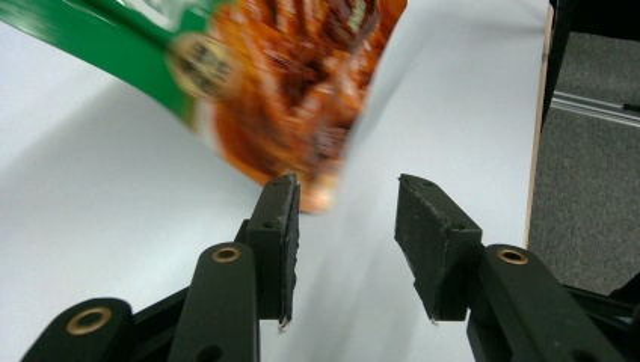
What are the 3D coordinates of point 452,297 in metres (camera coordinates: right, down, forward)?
(0.032, 0.028, 0.079)

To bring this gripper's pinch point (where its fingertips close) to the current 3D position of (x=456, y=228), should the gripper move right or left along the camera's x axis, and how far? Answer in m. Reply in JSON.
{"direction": "right", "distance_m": 0.022}

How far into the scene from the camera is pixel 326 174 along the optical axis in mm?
175

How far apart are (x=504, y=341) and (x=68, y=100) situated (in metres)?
0.30

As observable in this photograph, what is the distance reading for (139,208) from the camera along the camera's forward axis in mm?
184

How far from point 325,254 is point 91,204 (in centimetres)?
13.9

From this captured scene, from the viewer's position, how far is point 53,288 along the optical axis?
161 mm

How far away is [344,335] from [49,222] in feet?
0.57

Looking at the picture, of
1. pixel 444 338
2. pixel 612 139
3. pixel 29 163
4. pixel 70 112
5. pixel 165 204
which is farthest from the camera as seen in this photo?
pixel 612 139

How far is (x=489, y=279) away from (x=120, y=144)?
22.6cm

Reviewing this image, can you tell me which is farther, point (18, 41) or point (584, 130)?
point (584, 130)

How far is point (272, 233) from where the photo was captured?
0.07 meters

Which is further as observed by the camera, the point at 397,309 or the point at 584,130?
the point at 584,130

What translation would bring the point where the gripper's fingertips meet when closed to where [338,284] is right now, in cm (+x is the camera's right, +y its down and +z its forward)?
(-0.1, 4.1, 4.1)

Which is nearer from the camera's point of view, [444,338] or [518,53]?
[444,338]

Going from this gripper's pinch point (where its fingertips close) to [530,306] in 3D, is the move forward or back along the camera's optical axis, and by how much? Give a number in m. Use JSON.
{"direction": "back", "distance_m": 0.057}

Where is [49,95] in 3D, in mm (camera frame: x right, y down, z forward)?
(-208, -66, 249)

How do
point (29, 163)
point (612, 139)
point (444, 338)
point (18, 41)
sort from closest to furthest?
point (444, 338)
point (29, 163)
point (18, 41)
point (612, 139)

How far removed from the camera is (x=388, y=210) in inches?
6.90

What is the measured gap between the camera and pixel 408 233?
0.316ft

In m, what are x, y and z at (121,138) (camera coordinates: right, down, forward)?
(-0.133, -0.029, 0.217)

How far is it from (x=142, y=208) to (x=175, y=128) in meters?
0.06

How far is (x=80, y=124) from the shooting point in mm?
228

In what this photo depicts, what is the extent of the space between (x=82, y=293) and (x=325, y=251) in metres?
0.12

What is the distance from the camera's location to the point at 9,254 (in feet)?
0.57

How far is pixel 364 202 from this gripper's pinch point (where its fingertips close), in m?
0.07

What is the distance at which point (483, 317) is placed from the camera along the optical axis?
0.230ft
